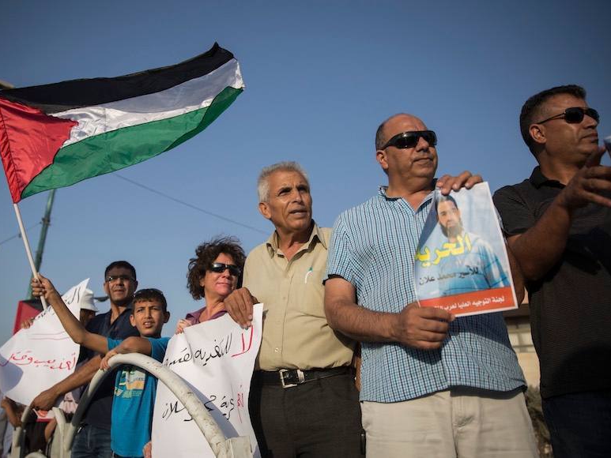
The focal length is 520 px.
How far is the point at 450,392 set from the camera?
218 cm

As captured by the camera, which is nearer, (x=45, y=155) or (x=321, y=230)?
(x=321, y=230)

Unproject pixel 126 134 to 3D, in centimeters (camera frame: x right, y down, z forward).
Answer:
(-173, -91, 499)

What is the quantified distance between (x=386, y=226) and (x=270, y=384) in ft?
3.52

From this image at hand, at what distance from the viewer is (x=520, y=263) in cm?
231

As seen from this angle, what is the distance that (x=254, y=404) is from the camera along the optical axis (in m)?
2.87

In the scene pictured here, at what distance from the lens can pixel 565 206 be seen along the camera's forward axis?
79.4 inches

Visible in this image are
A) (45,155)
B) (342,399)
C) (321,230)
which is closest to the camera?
(342,399)

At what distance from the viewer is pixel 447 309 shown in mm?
1958

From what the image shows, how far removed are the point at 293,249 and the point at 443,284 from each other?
1.37 meters

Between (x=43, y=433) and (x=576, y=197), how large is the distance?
231 inches

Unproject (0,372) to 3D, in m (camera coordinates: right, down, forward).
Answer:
(-2.60, 1.22, 4.38)

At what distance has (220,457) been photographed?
2.04 metres

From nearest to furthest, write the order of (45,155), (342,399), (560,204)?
(560,204)
(342,399)
(45,155)

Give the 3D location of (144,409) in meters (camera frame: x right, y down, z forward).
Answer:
(-1.07, 1.20, 3.43)

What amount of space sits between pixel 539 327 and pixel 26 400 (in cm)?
394

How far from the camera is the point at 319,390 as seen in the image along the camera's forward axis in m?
2.68

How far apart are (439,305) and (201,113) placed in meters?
3.79

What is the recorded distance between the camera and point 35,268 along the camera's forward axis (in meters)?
4.20

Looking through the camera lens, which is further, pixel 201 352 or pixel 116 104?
pixel 116 104

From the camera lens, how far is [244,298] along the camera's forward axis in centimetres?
287

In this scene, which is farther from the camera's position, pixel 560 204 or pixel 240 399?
pixel 240 399

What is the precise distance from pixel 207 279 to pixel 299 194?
1030mm
